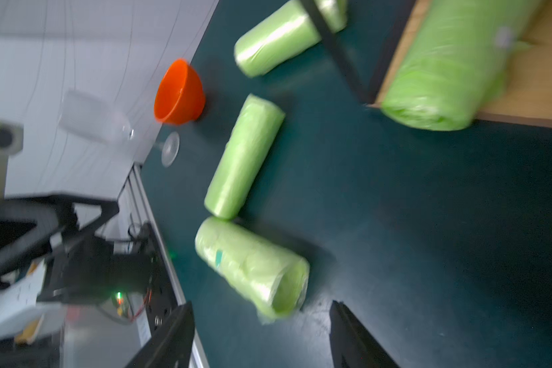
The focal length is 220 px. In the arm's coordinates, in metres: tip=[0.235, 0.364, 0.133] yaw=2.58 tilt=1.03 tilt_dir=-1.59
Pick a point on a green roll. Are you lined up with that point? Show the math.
Green roll: at (260, 119)
Where the gripper would land if lowered straight down: (361, 304)
Offset right in the picture ≈ -0.067 m
Offset up in the picture ≈ 0.175 m
Picture right, in the arm's axes = (cos(yaw), sin(yaw)) = (cos(2.58), sin(2.58)) = (-0.846, 0.533)
Picture up, in the arm's axes = (-sin(yaw), cos(yaw)) = (-0.533, -0.846)
Move = offset right * picture right + offset up * picture up = -0.067 * (-0.846, 0.533) + 0.175 * (-0.533, -0.846) = (-0.037, -0.184) m
New position = tip + move = (0.235, 0.364) + (-0.037, -0.184) = (0.198, 0.180) m
Length of the move = sqrt((-0.037)^2 + (-0.184)^2) = 0.188 m
Lined up (within 0.02 m)? 0.188 >= 0.02, so no
